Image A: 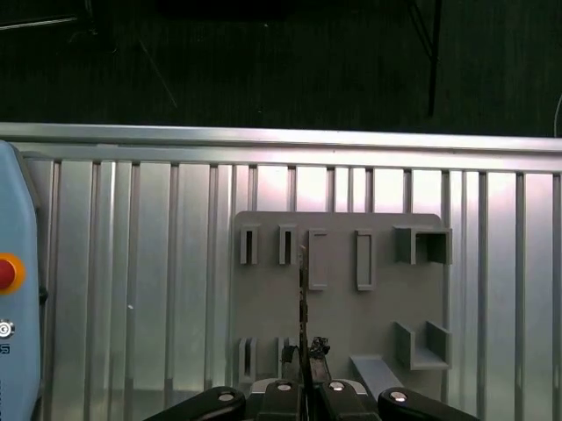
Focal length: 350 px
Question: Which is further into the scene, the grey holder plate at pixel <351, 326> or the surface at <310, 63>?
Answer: surface at <310, 63>

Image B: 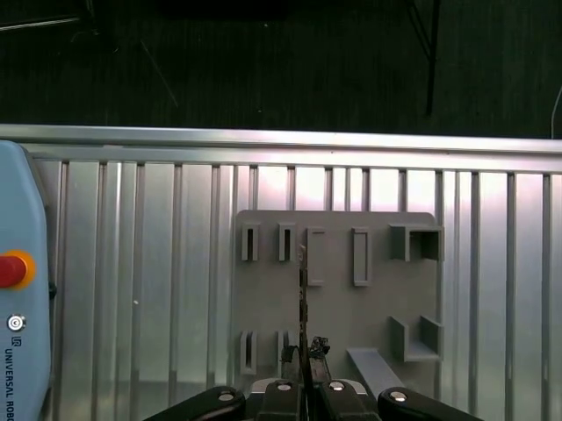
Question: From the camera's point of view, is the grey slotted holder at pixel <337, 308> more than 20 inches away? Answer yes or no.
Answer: No

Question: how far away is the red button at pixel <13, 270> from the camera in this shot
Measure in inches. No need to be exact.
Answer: 12

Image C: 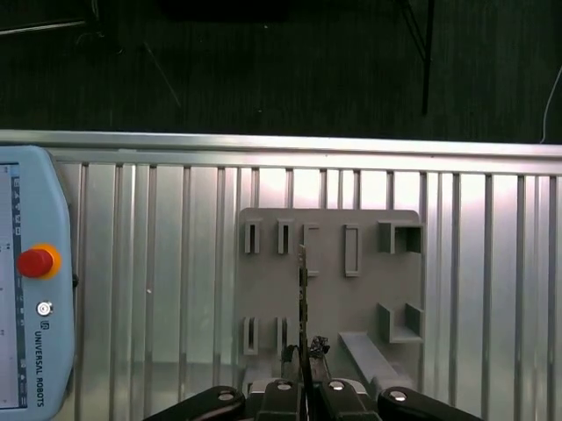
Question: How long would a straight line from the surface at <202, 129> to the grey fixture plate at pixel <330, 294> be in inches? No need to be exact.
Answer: 37

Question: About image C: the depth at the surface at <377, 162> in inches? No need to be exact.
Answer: 16

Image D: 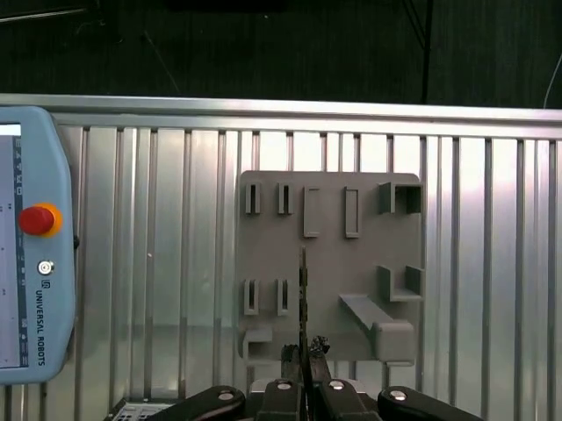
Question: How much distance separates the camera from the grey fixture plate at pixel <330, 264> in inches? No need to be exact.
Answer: 16

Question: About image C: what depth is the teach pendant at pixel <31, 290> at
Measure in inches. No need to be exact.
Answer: 14

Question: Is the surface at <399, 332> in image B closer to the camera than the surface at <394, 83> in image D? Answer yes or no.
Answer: Yes

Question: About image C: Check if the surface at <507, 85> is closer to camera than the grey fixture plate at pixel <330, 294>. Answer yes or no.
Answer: No

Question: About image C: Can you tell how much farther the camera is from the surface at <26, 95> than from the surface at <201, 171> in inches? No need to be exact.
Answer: 31

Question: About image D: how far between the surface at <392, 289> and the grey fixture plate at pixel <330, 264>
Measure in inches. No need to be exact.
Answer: 3

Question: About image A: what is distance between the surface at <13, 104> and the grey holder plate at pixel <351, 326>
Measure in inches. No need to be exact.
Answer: 52

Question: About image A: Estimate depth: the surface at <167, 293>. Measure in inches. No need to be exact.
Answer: 14

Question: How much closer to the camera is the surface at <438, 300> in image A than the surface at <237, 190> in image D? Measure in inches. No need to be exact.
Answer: 2

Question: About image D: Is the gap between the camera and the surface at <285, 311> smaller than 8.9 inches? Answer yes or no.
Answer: No

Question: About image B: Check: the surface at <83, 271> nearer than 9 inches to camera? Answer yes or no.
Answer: No

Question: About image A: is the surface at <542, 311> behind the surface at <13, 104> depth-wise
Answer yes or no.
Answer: No

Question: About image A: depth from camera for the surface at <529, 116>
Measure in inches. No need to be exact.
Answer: 46

